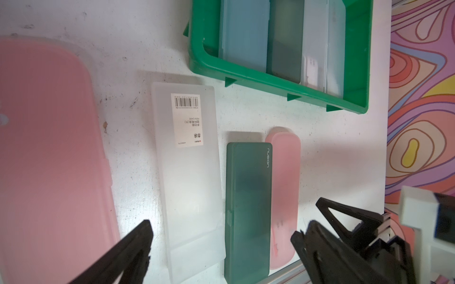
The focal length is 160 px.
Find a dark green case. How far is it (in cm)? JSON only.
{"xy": [248, 163], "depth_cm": 22.5}
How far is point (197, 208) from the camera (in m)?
0.188
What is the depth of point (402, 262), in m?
0.187
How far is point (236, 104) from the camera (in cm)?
24.0
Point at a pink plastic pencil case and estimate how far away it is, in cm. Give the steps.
Location: (285, 141)
Opposite edges: (282, 132), (287, 263)
Span in pixels = sqrt((287 - 282)^2 + (263 - 132)^2) = 131 px
Physical span: about 22.1 cm
Distance from the camera = focal length * physical span / span in pixels = 160 * 22.1 / 131 = 27.0 cm
